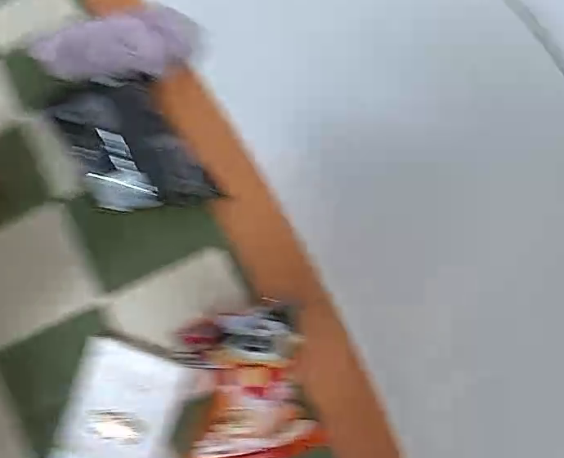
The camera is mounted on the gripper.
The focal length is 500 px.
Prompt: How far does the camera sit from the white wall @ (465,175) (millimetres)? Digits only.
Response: 350

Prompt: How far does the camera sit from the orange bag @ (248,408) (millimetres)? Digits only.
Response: 249

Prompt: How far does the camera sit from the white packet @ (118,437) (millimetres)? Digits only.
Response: 245

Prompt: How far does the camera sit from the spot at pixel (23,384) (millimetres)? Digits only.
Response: 249

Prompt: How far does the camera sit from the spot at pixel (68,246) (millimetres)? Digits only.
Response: 281

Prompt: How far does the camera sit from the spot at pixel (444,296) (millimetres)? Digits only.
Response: 314

